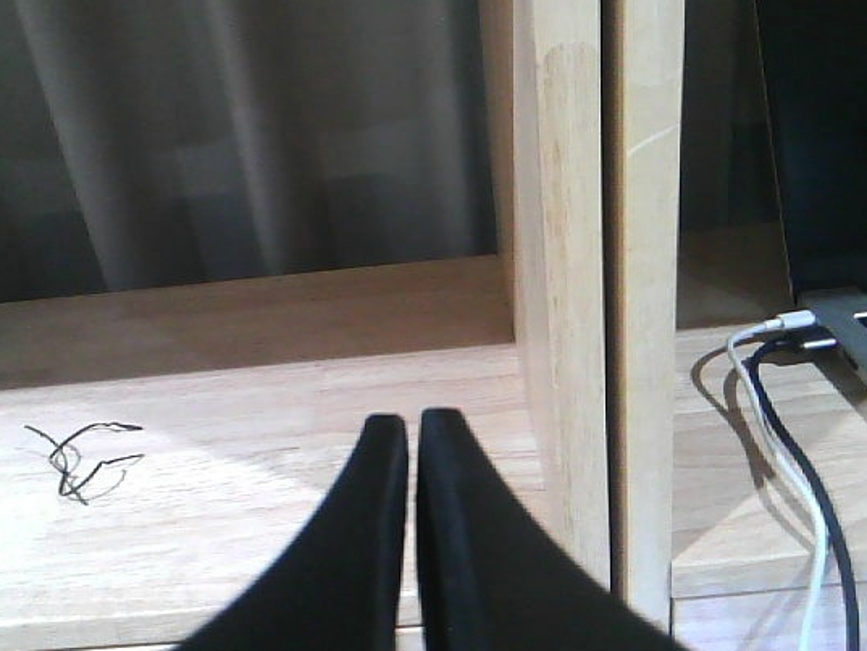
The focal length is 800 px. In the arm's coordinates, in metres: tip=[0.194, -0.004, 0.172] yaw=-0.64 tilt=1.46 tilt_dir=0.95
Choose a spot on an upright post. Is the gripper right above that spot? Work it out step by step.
Upright post: at (593, 238)
Where the gripper would land: below the picture
Gap right in the picture ≈ 0.053 m
Gap up in the picture ≈ 0.126 m
Picture right, in the arm's axes = (cos(yaw), sin(yaw)) = (cos(-0.64), sin(-0.64)) = (0.802, -0.597)
Picture up, in the arm's axes = (-sin(yaw), cos(yaw)) = (0.597, 0.802)
Move = gap right × picture right + gap up × picture up = 0.053 × (0.802, -0.597) + 0.126 × (0.597, 0.802) = (0.118, 0.069) m
Goal = tip + move = (0.194, -0.004) + (0.118, 0.069) = (0.312, 0.065) m
Length of the move = √(0.118² + 0.069²) = 0.137 m
Lined up (within 0.02 m)? 0.137 ≥ 0.02, so no
